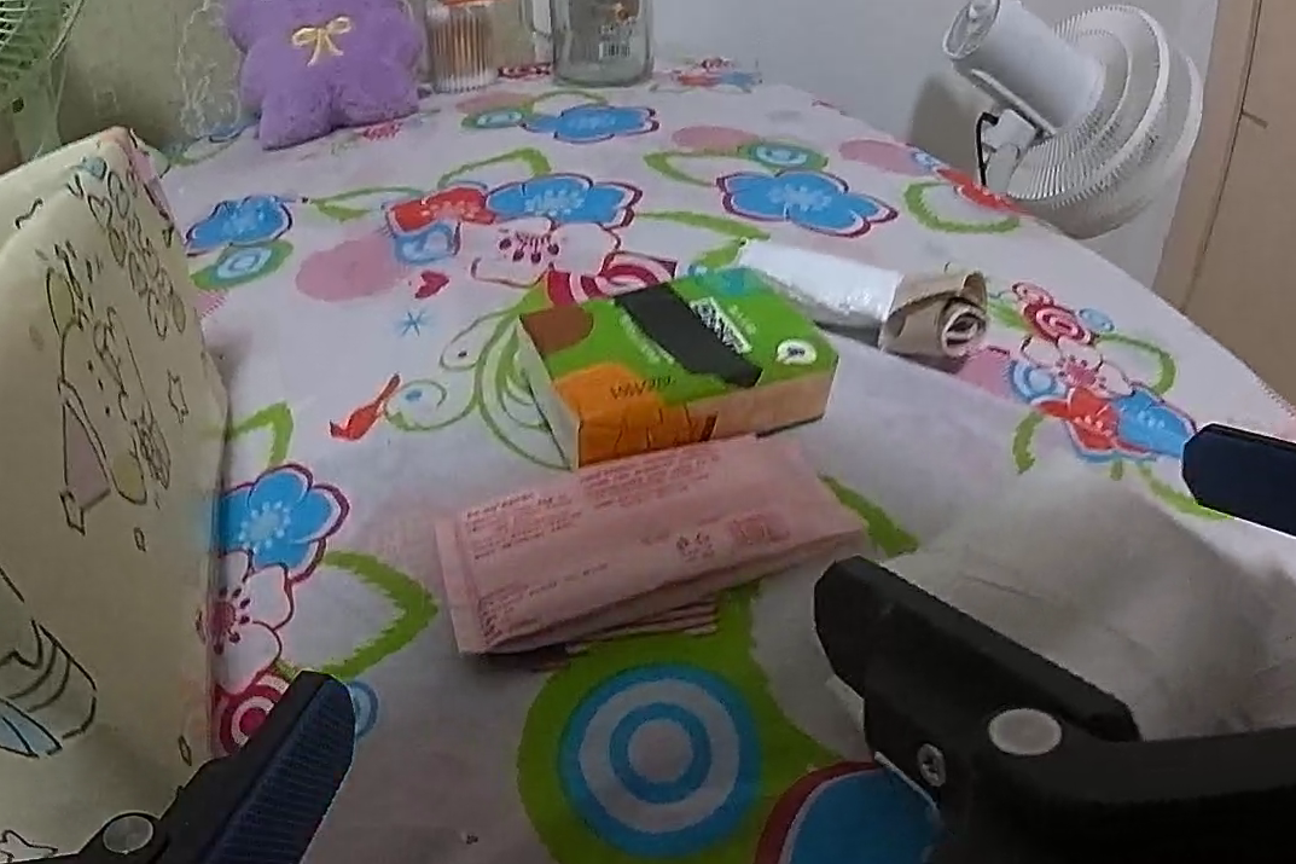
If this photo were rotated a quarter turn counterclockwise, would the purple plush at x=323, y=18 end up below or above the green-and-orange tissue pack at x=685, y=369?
Below
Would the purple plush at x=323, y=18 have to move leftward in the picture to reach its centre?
No
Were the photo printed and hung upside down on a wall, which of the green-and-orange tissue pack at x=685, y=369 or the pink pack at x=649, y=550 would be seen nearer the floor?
The green-and-orange tissue pack
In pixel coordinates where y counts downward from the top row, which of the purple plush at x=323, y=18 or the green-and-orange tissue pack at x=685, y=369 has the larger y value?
The green-and-orange tissue pack
